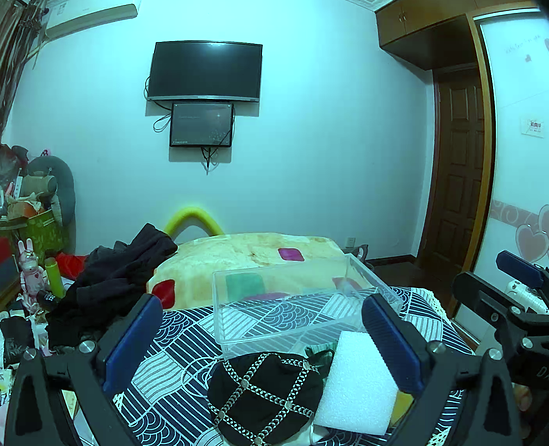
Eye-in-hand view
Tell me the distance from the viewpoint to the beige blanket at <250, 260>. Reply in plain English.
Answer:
Around 0.77 m.
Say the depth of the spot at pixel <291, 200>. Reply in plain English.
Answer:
Roughly 1.72 m from the viewpoint.
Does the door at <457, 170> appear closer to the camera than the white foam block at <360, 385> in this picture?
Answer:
No
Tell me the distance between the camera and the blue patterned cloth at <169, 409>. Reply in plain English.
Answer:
Maybe 0.20 m.
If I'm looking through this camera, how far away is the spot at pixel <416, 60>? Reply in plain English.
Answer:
Close to 1.57 m.
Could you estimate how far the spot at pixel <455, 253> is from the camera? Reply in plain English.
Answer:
Looks like 1.66 m.
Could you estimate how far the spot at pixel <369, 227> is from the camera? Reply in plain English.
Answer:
It's about 1.99 m away.
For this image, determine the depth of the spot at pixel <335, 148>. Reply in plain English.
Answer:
Roughly 1.70 m from the viewpoint.
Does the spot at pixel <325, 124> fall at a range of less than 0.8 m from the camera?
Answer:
No
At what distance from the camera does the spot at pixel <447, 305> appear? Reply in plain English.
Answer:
Somewhere near 1.49 m.
